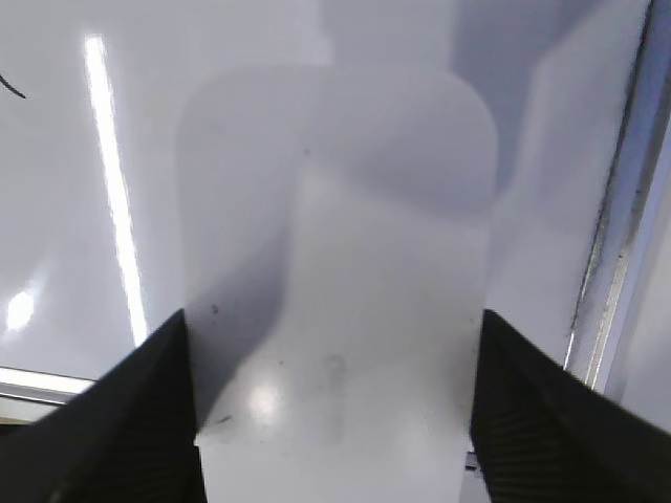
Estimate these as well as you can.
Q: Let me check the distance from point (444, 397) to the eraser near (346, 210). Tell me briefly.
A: approx 1.8in
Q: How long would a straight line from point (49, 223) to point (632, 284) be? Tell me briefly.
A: Best guess: 10.2in.
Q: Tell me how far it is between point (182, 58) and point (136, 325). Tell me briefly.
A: It comes to 5.4in.
